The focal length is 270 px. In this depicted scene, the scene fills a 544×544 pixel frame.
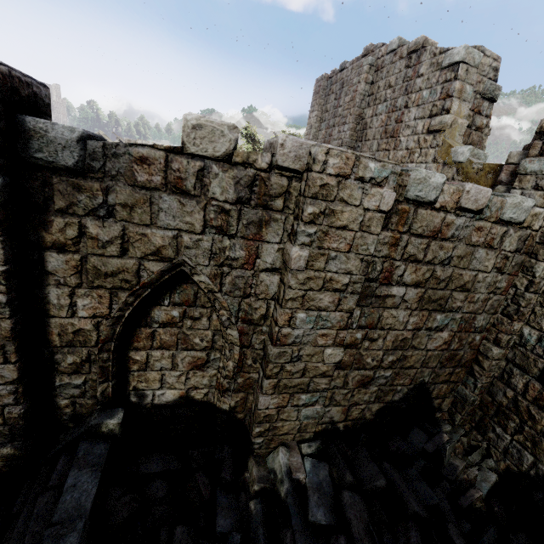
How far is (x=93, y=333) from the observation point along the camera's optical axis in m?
3.89

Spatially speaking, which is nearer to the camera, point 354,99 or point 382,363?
point 382,363

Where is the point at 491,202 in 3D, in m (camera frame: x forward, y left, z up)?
(4.91, -3.96, 1.25)

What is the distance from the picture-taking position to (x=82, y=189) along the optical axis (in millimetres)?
3230

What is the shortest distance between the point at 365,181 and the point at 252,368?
3550 millimetres

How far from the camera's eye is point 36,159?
2996 millimetres

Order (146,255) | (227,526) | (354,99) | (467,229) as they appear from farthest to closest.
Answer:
(354,99) → (467,229) → (227,526) → (146,255)

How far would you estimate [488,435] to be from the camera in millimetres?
6367

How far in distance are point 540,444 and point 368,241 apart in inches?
225

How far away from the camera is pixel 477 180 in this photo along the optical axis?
7.17m

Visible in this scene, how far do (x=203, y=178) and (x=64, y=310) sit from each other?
259cm

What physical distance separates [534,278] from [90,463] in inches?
332

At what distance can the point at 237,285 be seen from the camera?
4.19m

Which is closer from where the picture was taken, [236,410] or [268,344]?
[268,344]

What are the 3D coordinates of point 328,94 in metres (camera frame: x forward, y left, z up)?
(16.06, -3.34, 10.47)

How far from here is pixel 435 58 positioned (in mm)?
8914

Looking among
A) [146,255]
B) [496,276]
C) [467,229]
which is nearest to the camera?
[146,255]

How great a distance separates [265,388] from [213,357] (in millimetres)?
1069

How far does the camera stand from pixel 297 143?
3623mm

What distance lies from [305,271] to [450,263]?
3.14 meters

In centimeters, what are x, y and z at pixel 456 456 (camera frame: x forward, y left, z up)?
(615, -418, -418)

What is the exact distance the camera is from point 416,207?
14.9ft

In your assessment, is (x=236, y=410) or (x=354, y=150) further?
(x=354, y=150)
